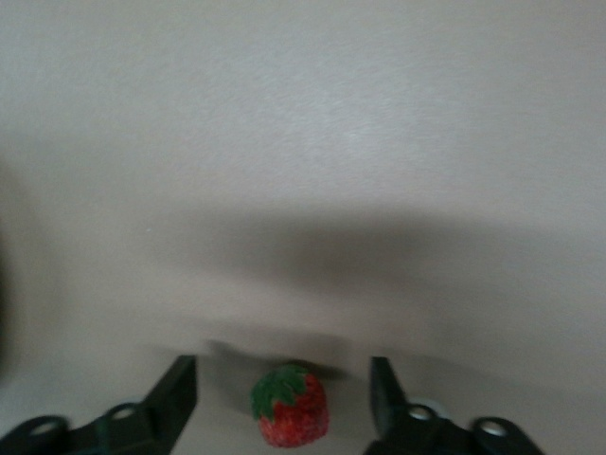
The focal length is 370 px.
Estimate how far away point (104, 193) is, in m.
0.17
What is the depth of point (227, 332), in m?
0.17
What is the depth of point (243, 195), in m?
0.16
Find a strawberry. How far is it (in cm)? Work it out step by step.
Position in the image: (289, 397)
Edge pixels: (257, 421), (324, 392)
Size in pixels = √((324 − 257)² + (421 − 392)²) = 73 px
True size ≈ 3.0 cm
Depth = focal length × true size / size in pixels = 370 × 3.0 / 73 = 15.2 cm
